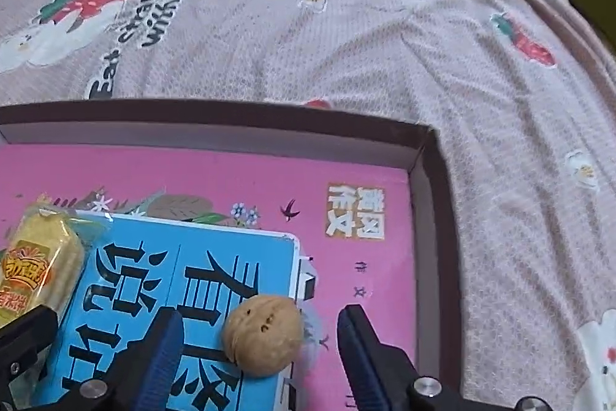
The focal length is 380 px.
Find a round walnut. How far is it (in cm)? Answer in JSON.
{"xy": [265, 330], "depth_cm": 14.0}
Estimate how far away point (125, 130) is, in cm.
21.3
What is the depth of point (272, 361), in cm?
13.7
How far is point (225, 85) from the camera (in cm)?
24.4
